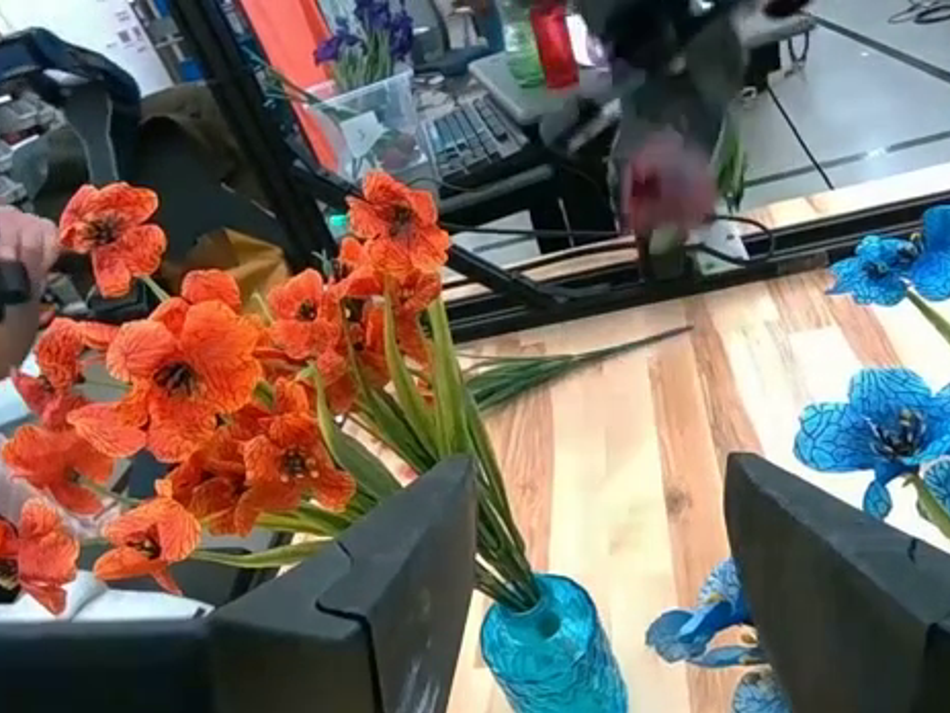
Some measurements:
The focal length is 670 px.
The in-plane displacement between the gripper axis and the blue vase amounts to 0.008 m to the left and 0.175 m down.
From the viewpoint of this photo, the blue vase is 0.311 m away.
